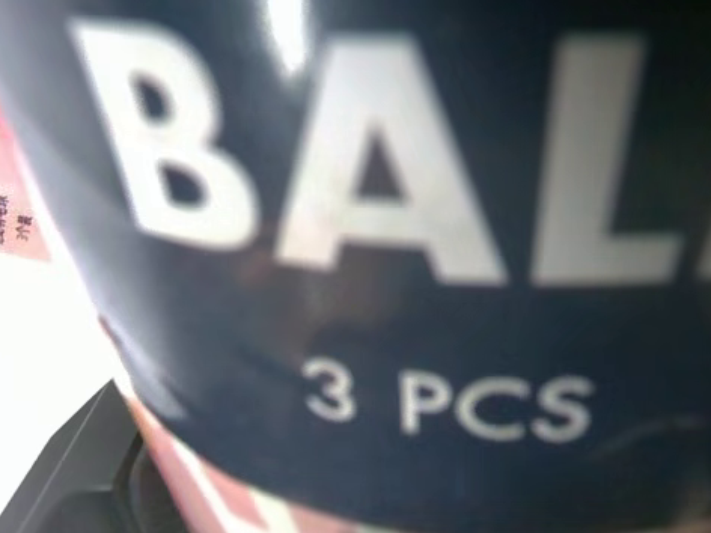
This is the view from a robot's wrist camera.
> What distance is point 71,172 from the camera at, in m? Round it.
Roughly 0.06 metres from the viewpoint.
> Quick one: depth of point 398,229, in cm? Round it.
5 centimetres, roughly.
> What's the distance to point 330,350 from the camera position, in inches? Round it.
Roughly 2 inches.
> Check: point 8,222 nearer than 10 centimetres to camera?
no
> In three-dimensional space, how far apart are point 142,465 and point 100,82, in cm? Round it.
~4 centimetres
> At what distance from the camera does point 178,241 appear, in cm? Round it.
It's 6 centimetres away.
